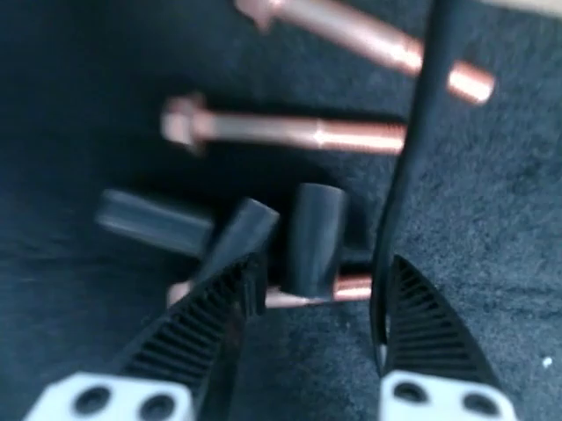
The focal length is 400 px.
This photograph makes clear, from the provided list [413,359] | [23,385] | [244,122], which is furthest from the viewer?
[23,385]

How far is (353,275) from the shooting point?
0.138m

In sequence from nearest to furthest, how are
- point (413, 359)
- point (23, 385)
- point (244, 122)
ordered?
point (413, 359) < point (244, 122) < point (23, 385)

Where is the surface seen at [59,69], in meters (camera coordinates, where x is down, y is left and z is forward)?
(-0.046, 0.072, 0.131)

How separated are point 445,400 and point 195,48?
0.114 m

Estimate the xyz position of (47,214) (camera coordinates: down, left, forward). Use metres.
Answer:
(0.002, 0.084, 0.146)

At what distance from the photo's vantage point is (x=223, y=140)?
0.428 feet

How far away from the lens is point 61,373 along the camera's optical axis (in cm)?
16.5

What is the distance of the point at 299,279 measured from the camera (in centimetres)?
12.8

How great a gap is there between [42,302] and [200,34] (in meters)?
0.117

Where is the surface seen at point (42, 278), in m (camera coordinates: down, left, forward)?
(0.026, 0.090, 0.154)

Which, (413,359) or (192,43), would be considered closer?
(413,359)

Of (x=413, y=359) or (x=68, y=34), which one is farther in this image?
(x=68, y=34)

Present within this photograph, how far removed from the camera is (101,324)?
0.512 ft

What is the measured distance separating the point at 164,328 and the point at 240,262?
34 mm

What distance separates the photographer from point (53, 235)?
0.148m

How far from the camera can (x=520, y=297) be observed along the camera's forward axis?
0.435 ft

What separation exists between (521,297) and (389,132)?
73mm

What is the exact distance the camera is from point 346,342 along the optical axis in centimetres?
14.6

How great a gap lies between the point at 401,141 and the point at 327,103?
26mm

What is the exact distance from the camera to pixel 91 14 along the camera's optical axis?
0.125m

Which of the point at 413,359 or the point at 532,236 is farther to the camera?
the point at 532,236

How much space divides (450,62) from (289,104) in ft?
0.159
